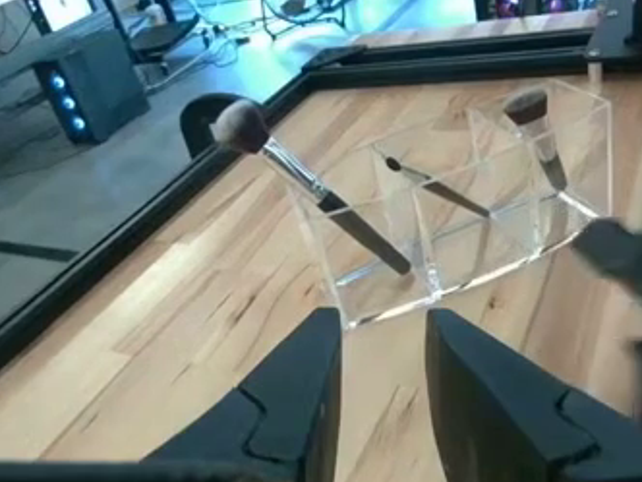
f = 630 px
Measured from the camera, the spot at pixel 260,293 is 428 mm away.
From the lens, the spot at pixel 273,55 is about 3886 mm away.
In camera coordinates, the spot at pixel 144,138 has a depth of 3276 mm.
